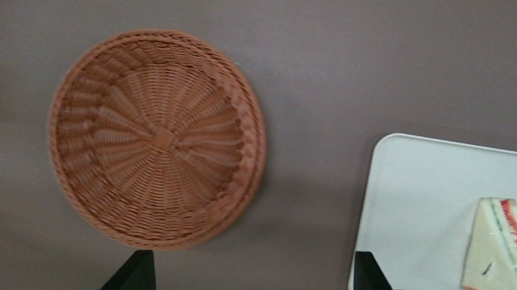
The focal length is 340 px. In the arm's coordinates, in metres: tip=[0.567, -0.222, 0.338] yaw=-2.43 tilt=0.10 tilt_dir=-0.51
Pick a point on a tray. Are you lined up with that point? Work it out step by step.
Tray: pixel (420, 194)
Spot straight below the gripper: (280, 166)
Error right in the picture ≈ 0.204 m
Error up in the picture ≈ -0.042 m
Picture right, in the arm's axes = (cos(yaw), sin(yaw)) = (cos(-2.43), sin(-2.43)) = (-0.757, -0.653)
Picture up, in the arm's axes = (-sin(yaw), cos(yaw)) = (0.653, -0.757)
Move = error right × picture right + error up × picture up = 0.204 × (-0.757, -0.653) + (-0.042) × (0.653, -0.757) = (-0.182, -0.101) m
New position = tip + move = (0.567, -0.222) + (-0.182, -0.101) = (0.385, -0.323) m
Length of the move = √((-0.182)² + (-0.101)²) = 0.208 m
Lined up (within 0.02 m)? 0.208 ≥ 0.02, so no
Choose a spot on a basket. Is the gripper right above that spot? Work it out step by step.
Basket: pixel (157, 138)
Spot straight below the gripper: (280, 166)
Error right in the picture ≈ -0.173 m
Error up in the picture ≈ 0.044 m
Picture right, in the arm's axes = (cos(yaw), sin(yaw)) = (cos(-2.43), sin(-2.43)) = (-0.757, -0.653)
Picture up, in the arm's axes = (-sin(yaw), cos(yaw)) = (0.653, -0.757)
Move = error right × picture right + error up × picture up = -0.173 × (-0.757, -0.653) + 0.044 × (0.653, -0.757) = (0.160, 0.080) m
New position = tip + move = (0.567, -0.222) + (0.160, 0.080) = (0.727, -0.142) m
Length of the move = √(0.160² + 0.080²) = 0.179 m
Lined up (within 0.02 m)? 0.179 ≥ 0.02, so no
